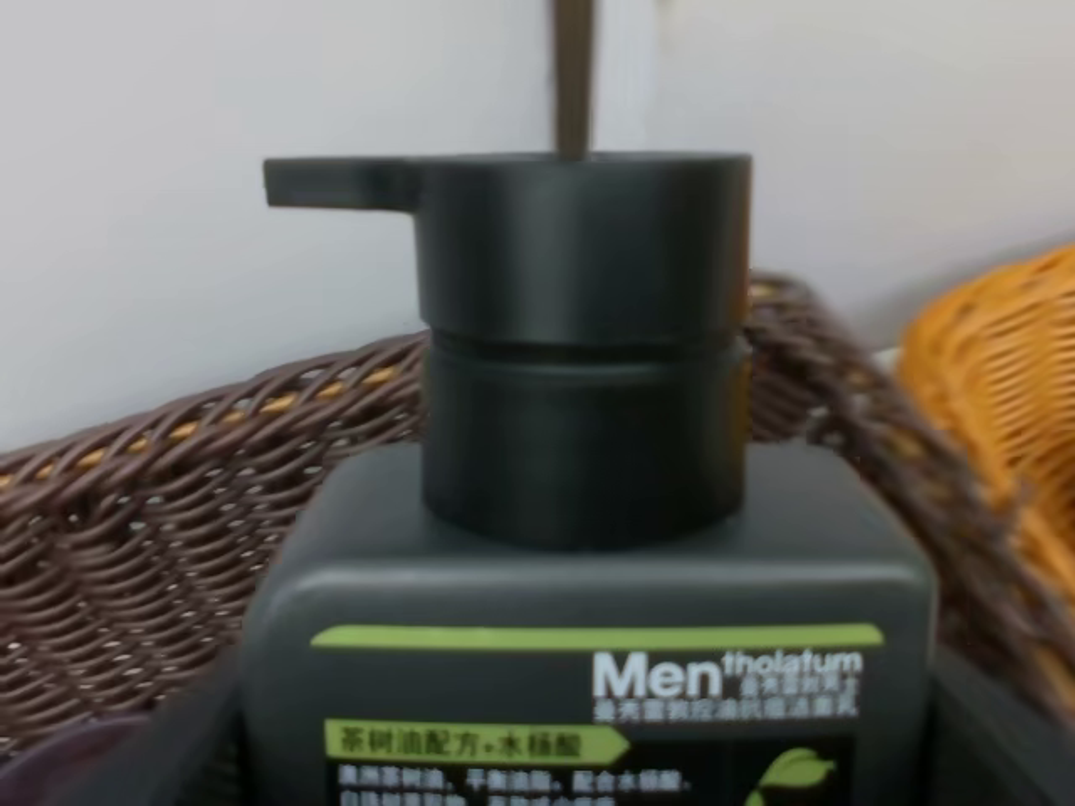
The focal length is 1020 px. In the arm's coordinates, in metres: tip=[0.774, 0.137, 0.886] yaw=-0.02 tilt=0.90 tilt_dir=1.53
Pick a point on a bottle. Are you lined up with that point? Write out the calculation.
Bottle: at (588, 553)
Spot straight below the gripper: (574, 658)
Gap right in the image ≈ 0.000 m
Gap up in the image ≈ 0.001 m
Image right, in the arm's axes = (cos(yaw), sin(yaw)) = (cos(-0.02), sin(-0.02)) = (1.000, -0.020)
Image up, in the arm's axes = (-sin(yaw), cos(yaw)) = (0.020, 1.000)
Move = gap right · image right + gap up · image up = 0.000 · (1.000, -0.020) + 0.001 · (0.020, 1.000) = (0.000, 0.001) m
New position = tip + move = (0.774, 0.137) + (0.000, 0.001) = (0.774, 0.138) m
Distance to move = √(0.000² + 0.001²) = 0.001 m
Lined up (within 0.02 m)? 0.001 < 0.02, so yes
